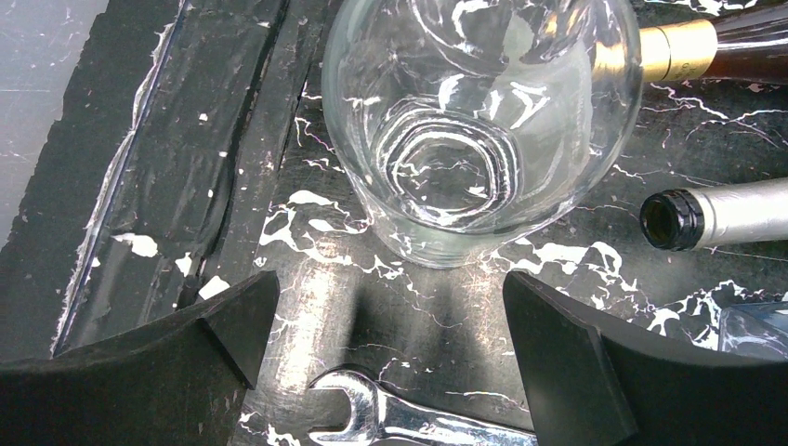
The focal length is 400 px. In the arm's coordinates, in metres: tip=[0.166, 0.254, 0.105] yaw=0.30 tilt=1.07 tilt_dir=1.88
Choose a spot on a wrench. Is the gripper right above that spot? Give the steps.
Wrench: pixel (391, 424)
Where the gripper would land: (391, 289)
Offset right in the picture ≈ 0.000 m
Offset up in the picture ≈ -0.075 m
Picture right, in the arm's axes = (cos(yaw), sin(yaw)) = (cos(0.30), sin(0.30)) = (0.955, 0.296)
Picture up, in the arm's axes = (-sin(yaw), cos(yaw)) = (-0.296, 0.955)
Move = offset right × picture right + offset up × picture up = 0.000 × (0.955, 0.296) + (-0.075) × (-0.296, 0.955) = (0.022, -0.072) m
Target = tip + move = (0.166, 0.254) + (0.022, -0.072) = (0.188, 0.182) m
Distance to move = √(0.022² + (-0.072)²) = 0.075 m
Lined up (within 0.02 m)? 0.075 ≥ 0.02, so no
